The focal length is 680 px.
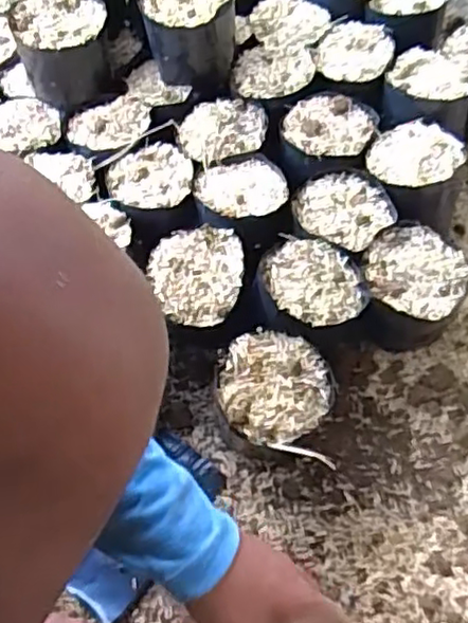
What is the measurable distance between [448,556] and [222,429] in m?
0.21

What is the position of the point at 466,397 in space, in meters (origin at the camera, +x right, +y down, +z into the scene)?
(0.213, 0.075, 0.658)

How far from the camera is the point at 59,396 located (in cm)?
18.0

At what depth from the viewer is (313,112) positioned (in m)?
0.70

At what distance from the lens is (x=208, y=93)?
2.356 ft

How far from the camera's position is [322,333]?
2.014 feet

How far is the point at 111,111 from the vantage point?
704mm

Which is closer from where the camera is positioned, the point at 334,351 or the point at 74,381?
the point at 74,381

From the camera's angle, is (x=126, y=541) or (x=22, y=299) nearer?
(x=22, y=299)

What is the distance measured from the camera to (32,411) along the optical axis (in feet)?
0.58

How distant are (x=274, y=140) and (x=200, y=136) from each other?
7.8 centimetres

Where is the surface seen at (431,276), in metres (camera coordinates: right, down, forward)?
(0.173, -0.033, 0.609)

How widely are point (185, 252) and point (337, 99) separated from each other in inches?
9.66

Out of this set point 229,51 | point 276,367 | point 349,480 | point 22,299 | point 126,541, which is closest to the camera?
point 22,299

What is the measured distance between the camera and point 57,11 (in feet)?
2.16

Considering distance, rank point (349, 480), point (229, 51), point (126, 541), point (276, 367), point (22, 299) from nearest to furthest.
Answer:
point (22, 299) < point (126, 541) < point (276, 367) < point (349, 480) < point (229, 51)

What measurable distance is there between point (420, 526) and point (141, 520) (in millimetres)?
288

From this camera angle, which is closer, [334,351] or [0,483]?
[0,483]

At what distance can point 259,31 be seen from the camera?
75.7 cm

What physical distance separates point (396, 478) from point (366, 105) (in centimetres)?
36.8

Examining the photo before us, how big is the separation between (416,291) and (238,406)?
7.42 inches

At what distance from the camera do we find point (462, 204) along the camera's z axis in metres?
0.76

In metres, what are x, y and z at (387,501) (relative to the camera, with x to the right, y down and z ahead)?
(0.130, 0.160, 0.624)
